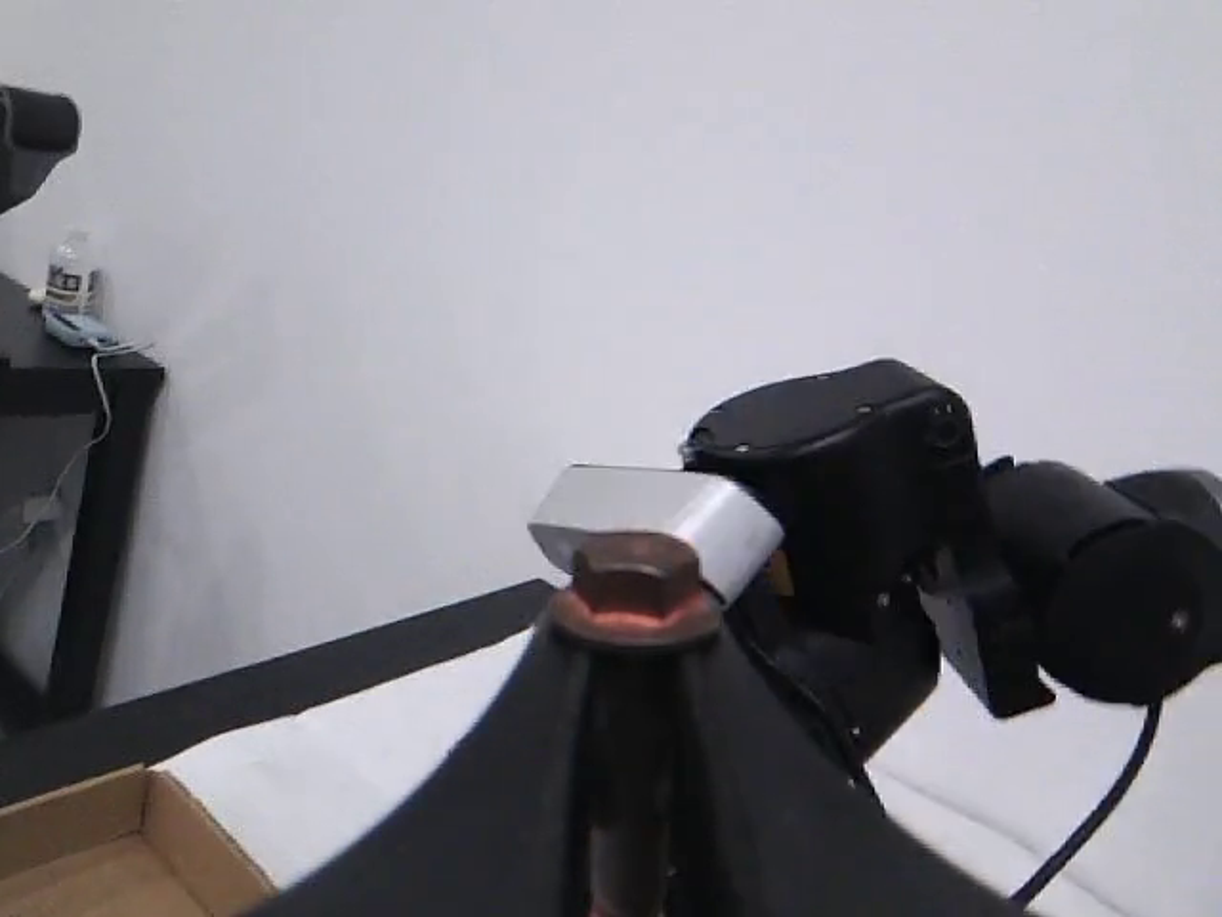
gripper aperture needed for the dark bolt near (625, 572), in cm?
Approximately 1.4 cm.
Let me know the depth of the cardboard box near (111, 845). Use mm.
Approximately 536 mm.
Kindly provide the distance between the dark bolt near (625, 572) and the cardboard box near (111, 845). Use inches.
Approximately 22.1 in.
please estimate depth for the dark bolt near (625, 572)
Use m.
Approximately 0.107 m.
